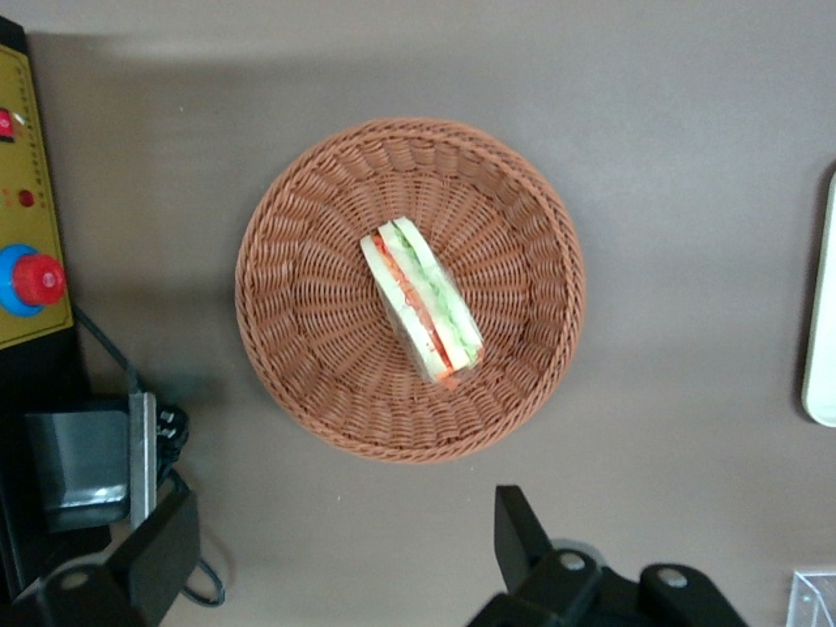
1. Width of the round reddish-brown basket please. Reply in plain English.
Maybe 0.290 meters.
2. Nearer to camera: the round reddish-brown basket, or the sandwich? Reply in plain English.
The sandwich.
